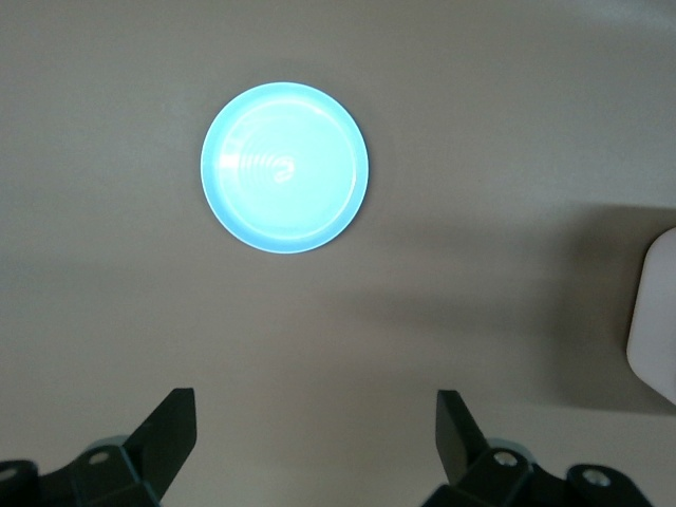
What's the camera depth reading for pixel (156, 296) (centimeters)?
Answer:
About 49.2 cm
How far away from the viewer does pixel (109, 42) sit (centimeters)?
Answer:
About 44.6 cm
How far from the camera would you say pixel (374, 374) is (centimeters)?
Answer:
About 50.8 cm
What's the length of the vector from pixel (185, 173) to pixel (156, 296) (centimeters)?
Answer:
About 15.1 cm
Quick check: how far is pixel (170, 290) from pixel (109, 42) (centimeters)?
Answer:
About 28.4 cm
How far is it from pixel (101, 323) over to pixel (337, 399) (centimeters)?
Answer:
About 30.5 cm
